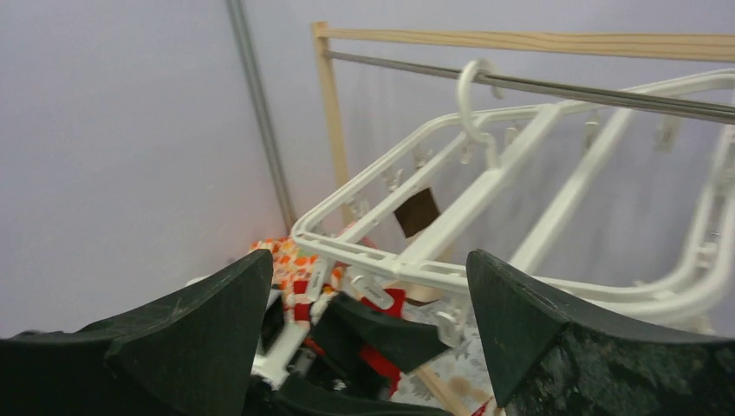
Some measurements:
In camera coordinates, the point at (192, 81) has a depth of 82.1cm.
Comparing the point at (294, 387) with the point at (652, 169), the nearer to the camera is the point at (294, 387).
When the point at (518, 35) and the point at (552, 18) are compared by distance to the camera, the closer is the point at (518, 35).
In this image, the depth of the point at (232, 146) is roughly 93.5cm.
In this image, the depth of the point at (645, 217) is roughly 56.6cm.
